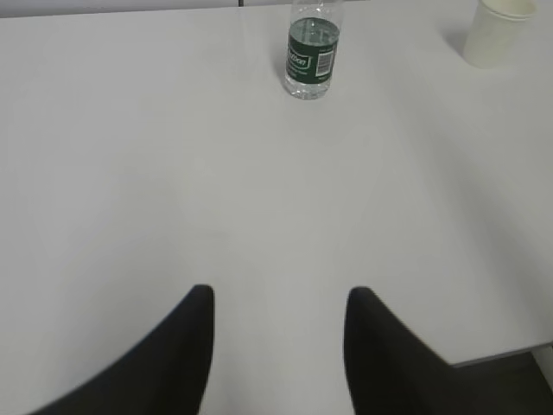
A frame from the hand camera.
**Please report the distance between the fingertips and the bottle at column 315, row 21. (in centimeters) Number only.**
35.1

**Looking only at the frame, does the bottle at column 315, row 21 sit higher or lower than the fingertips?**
higher

